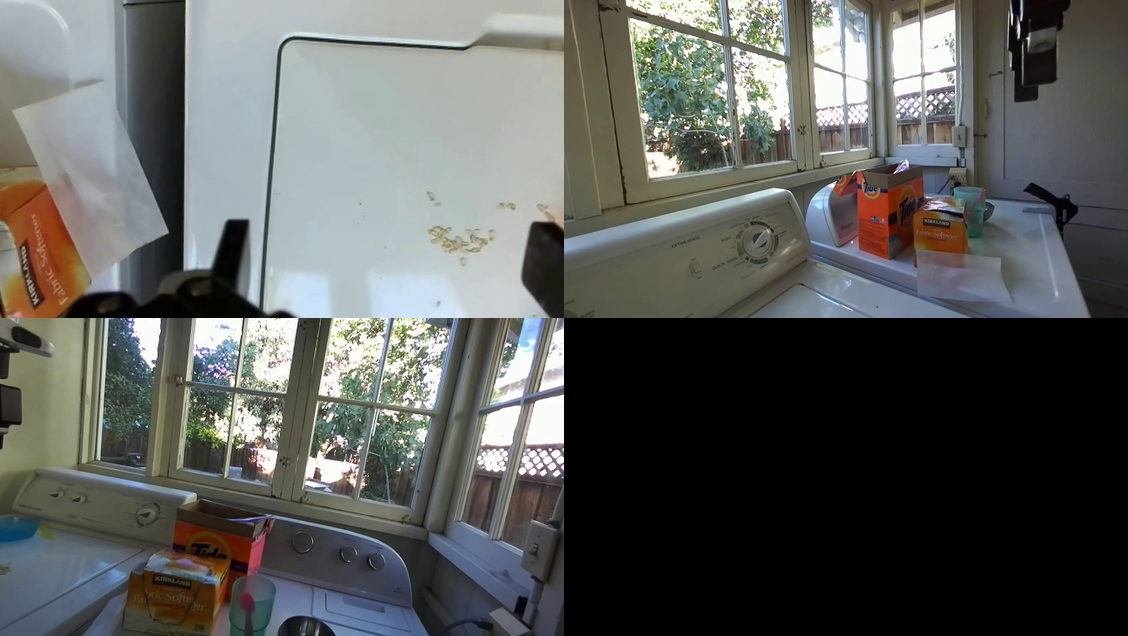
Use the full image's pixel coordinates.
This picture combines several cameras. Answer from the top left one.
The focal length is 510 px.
The real-world distance between pixel x=550, y=188 and pixel x=72, y=139 is approximately 47 cm.
The real-world distance between pixel x=468, y=159 and pixel x=217, y=129 is approximately 25 cm.
The real-world distance between pixel x=495, y=230 and pixel x=147, y=144 is approximately 37 cm.
From where the picture was taken, pixel x=550, y=188 is about 52 cm away.
The z-distance from the camera to pixel x=72, y=139 is 48 cm.
The distance between the lens and pixel x=217, y=129 is 49 cm.
In camera coordinates, pixel x=495, y=230 has a depth of 53 cm.
Measured from the camera, pixel x=147, y=144 is 54 cm away.
